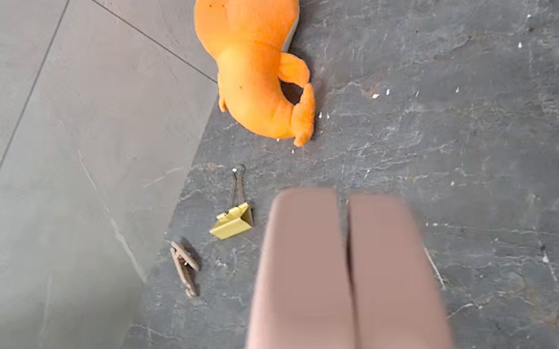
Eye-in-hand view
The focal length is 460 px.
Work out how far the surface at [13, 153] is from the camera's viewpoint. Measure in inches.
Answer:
Somewhere near 22.9 in.
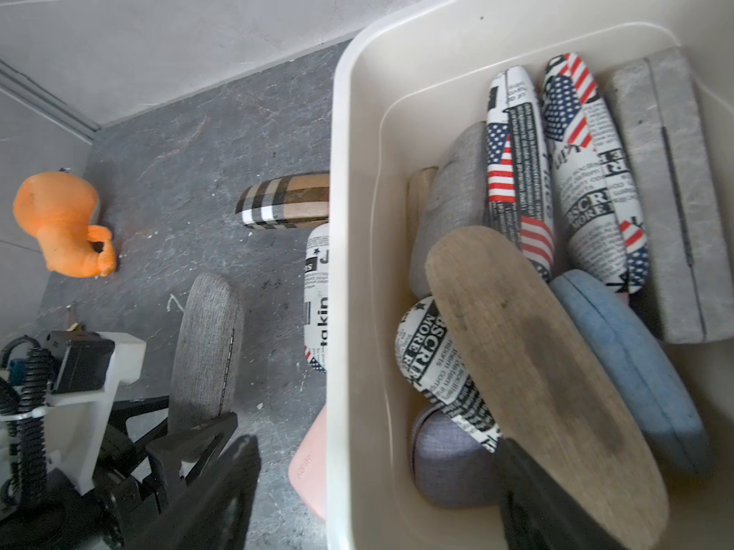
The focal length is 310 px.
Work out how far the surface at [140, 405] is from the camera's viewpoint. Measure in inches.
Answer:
Somewhere near 10.6 in.
